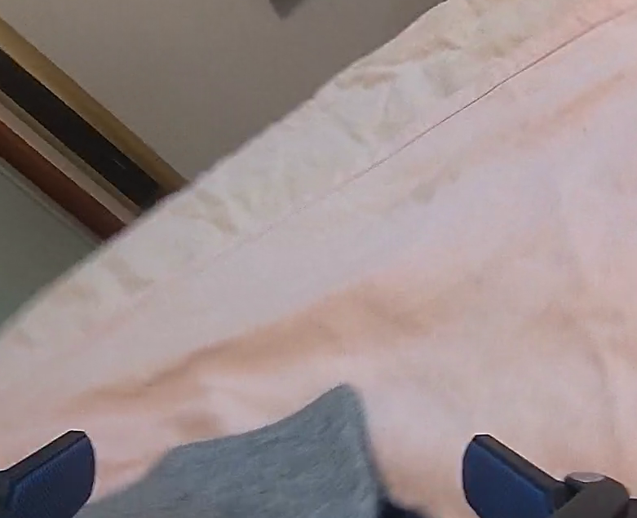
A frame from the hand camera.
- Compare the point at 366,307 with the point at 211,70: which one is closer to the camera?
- Looking at the point at 366,307 and the point at 211,70, the camera sits closer to the point at 366,307.
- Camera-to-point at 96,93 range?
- Relative to the camera, the point at 96,93 sits at a depth of 1.33 m.
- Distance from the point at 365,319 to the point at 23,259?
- The point at 23,259 and the point at 365,319 are 1.29 m apart.
